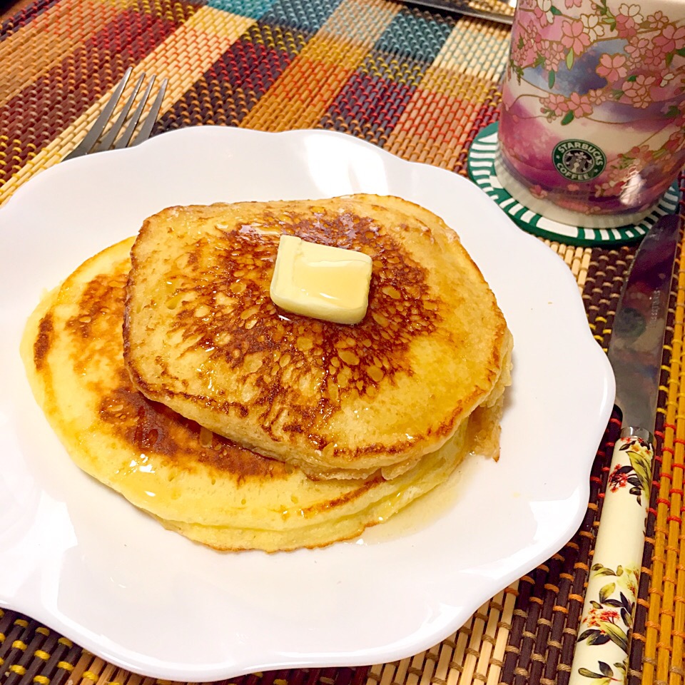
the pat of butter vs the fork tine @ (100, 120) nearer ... the pat of butter
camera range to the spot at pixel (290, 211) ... 314 mm
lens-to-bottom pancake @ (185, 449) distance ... 277 mm
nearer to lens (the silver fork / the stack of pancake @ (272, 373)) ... the stack of pancake
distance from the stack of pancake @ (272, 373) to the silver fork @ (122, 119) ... 157 mm
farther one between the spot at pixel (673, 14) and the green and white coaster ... the green and white coaster
